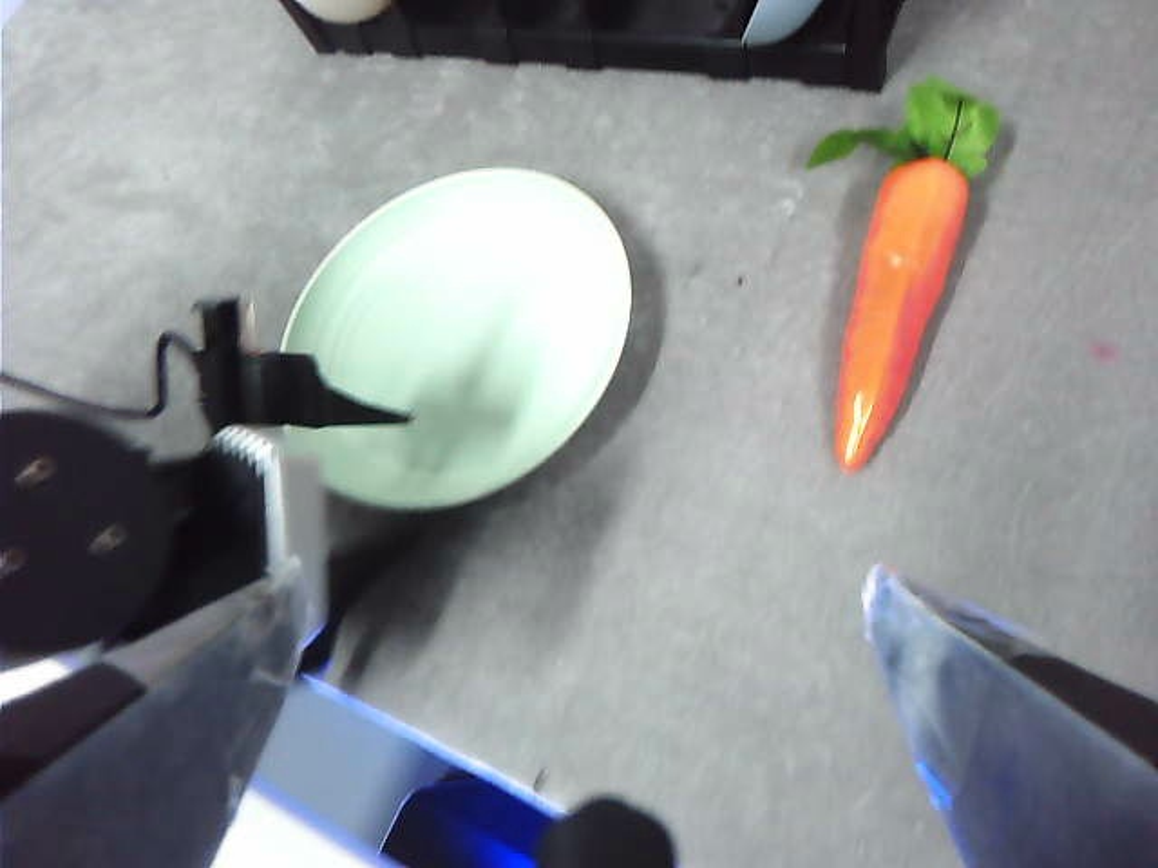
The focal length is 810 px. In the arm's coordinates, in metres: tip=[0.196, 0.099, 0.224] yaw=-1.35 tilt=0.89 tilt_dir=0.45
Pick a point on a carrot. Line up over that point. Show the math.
Carrot: pixel (900, 292)
Where the gripper would land: (740, 754)
Error right in the picture ≈ 0.087 m
Error up in the picture ≈ 0.177 m
Picture right, in the arm's axes = (cos(yaw), sin(yaw)) = (cos(-1.35), sin(-1.35)) = (0.219, -0.976)
Picture up, in the arm's axes = (-sin(yaw), cos(yaw)) = (0.976, 0.219)
Move = error right × picture right + error up × picture up = 0.087 × (0.219, -0.976) + 0.177 × (0.976, 0.219) = (0.192, -0.046) m
Goal = tip + move = (0.196, 0.099) + (0.192, -0.046) = (0.388, 0.053) m
Distance to move = √(0.192² + (-0.046)²) = 0.197 m
Lined up before the move (within 0.02 m)? 0.197 ≥ 0.02, so no
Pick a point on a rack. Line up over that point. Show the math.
Rack: pixel (596, 47)
Where the gripper would land: (740, 754)
Error right in the picture ≈ -0.049 m
Error up in the picture ≈ 0.388 m
Picture right, in the arm's axes = (cos(yaw), sin(yaw)) = (cos(-1.35), sin(-1.35)) = (0.219, -0.976)
Picture up, in the arm's axes = (-sin(yaw), cos(yaw)) = (0.976, 0.219)
Move = error right × picture right + error up × picture up = -0.049 × (0.219, -0.976) + 0.388 × (0.976, 0.219) = (0.368, 0.133) m
Goal = tip + move = (0.196, 0.099) + (0.368, 0.133) = (0.564, 0.232) m
Distance to move = √(0.368² + 0.133²) = 0.391 m
Lined up before the move (within 0.02 m)? 0.391 ≥ 0.02, so no
